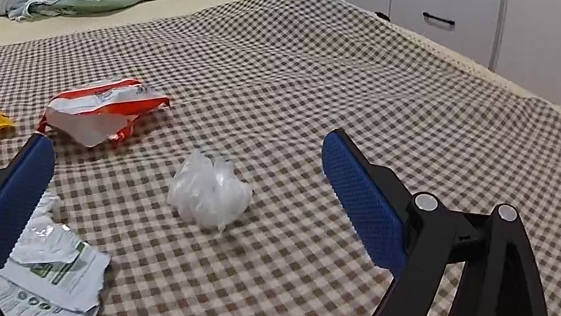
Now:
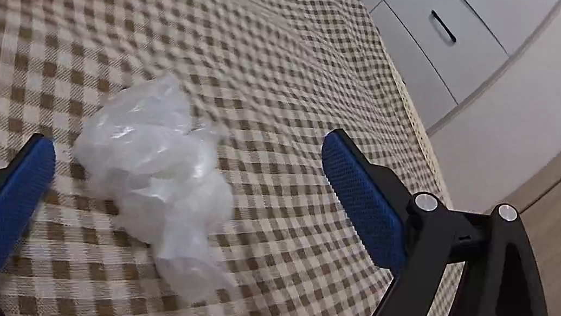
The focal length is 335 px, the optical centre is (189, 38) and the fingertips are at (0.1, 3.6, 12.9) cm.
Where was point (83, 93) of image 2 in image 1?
[165, 181]
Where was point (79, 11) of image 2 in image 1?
[149, 149]
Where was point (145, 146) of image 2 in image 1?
[194, 183]
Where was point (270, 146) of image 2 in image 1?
[289, 155]
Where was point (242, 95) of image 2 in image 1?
[262, 138]
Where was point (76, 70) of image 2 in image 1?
[157, 174]
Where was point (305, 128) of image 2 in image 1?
[321, 130]
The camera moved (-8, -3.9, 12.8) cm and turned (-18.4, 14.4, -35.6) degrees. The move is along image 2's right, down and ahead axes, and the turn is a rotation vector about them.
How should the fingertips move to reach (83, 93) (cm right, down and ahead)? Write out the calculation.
Match in image 1: (165, 181)
Lens distortion: too large to triangulate
Depth: about 14.2 cm
Right of the camera: about -4.7 cm
Down from the camera: about 2.4 cm
From the fingertips = (right, down, depth) - fingertips = (-4.7, 2.4, 14.2) - (0.1, 3.6, 12.9) = (-4.8, -1.2, 1.3) cm
Between the fingers? no
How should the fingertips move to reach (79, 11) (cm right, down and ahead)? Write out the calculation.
Match in image 1: (149, 149)
Lens distortion: too large to triangulate
Depth: about 17.6 cm
Right of the camera: about -6.0 cm
Down from the camera: about -1.5 cm
From the fingertips = (right, down, depth) - fingertips = (-6.0, -1.5, 17.6) - (0.1, 3.6, 12.9) = (-6.1, -5.1, 4.7) cm
Between the fingers? no
